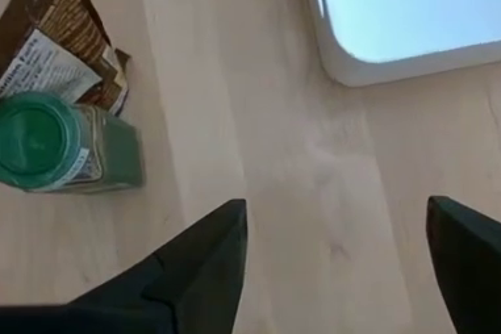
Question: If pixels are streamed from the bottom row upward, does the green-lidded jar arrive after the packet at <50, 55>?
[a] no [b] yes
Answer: a

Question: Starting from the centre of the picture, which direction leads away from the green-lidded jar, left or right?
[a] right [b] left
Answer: a

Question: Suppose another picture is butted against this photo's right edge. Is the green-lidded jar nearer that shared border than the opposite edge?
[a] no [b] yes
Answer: a

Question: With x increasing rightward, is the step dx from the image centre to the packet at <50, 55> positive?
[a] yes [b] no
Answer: b

